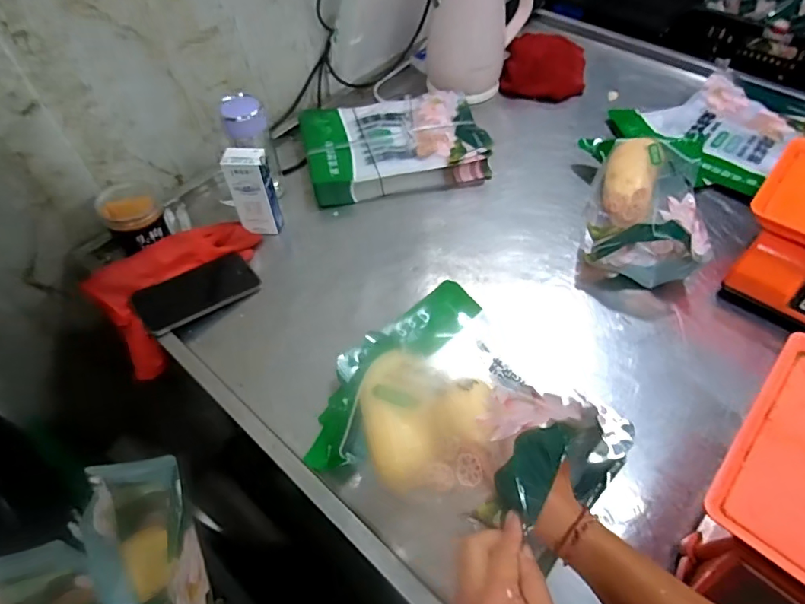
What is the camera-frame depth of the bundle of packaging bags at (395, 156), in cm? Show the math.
Edges: (307, 164), (488, 132)
True span parallel to the image plane: about 32.4 cm
Span in pixels = sqrt((488 - 307)^2 + (164 - 132)^2) = 184 px
Focal length: about 500 px
Depth = focal length * true span / span in pixels = 500 * 32.4 / 184 = 88.0 cm
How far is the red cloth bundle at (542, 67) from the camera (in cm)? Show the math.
Edges: (502, 68), (585, 67)
True span parallel to the image plane: about 16.6 cm
Span in pixels = sqrt((585 - 502)^2 + (68 - 67)^2) = 83 px
Depth = focal length * true span / span in pixels = 500 * 16.6 / 83 = 100.0 cm
